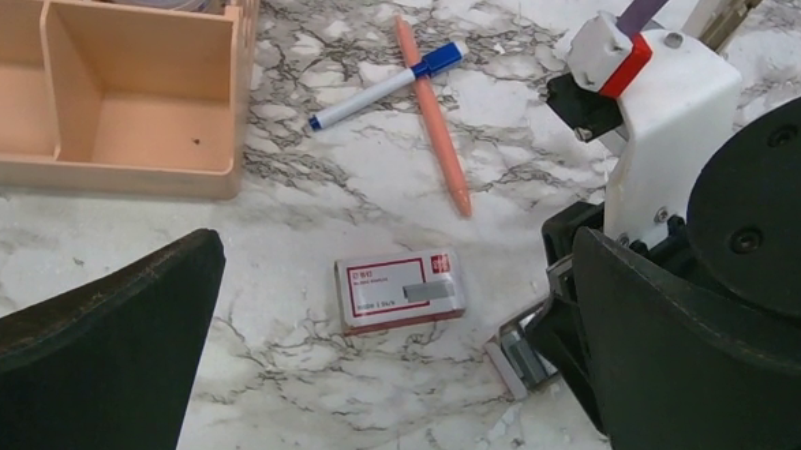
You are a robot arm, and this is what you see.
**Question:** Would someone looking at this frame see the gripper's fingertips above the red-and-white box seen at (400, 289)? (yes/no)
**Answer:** Yes.

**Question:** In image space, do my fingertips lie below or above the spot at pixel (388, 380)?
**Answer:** The fingertips appear above the spot at pixel (388, 380) in the image.

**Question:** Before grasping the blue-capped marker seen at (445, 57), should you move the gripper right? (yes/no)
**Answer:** Yes

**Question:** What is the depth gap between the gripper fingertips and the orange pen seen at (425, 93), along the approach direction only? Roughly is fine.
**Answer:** The approach-axis offset between the TCP and the orange pen seen at (425, 93) is 20 cm.

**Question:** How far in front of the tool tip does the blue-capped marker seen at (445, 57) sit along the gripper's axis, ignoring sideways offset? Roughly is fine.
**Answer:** Measured along the approach axis, the fingertips are short of the blue-capped marker seen at (445, 57) by 21 cm.

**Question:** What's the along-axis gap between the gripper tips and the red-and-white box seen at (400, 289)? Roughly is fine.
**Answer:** The red-and-white box seen at (400, 289) lies ahead of the gripper tips, along the gripper axis, by 8 cm.

